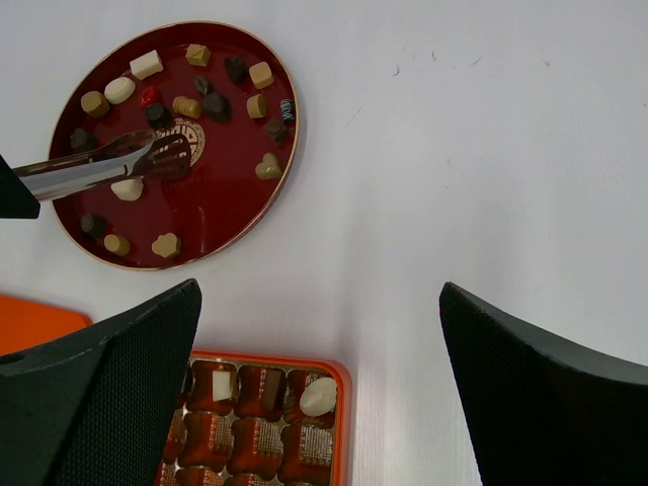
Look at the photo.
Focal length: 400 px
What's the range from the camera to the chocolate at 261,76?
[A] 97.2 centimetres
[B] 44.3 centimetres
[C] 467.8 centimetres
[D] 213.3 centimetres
[B]

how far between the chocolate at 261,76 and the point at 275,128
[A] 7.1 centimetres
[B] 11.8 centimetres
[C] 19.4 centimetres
[A]

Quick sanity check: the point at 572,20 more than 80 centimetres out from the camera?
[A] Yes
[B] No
[B]

